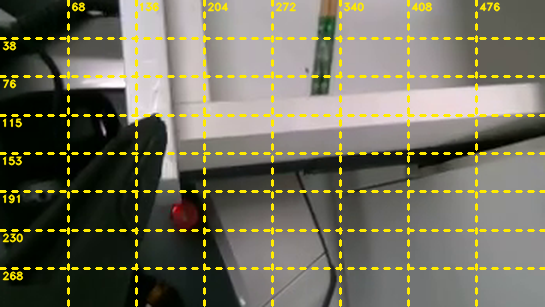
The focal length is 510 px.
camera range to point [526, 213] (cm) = 28.7
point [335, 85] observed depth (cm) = 39.2
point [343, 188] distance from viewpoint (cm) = 64.6
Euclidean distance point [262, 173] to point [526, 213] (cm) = 20.6
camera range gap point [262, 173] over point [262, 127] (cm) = 16.6
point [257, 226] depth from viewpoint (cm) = 51.6
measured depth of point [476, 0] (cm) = 41.4
